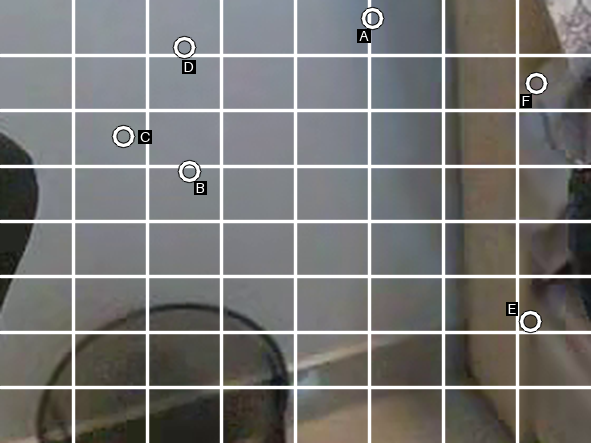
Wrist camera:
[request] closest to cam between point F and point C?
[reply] Point F
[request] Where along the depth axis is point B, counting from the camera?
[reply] Roughly 85cm
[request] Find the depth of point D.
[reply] Roughly 79cm
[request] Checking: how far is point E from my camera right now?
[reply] Roughly 90cm
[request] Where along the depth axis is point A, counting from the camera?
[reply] Roughly 82cm
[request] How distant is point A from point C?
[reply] Roughly 27cm
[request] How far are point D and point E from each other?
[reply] Roughly 44cm
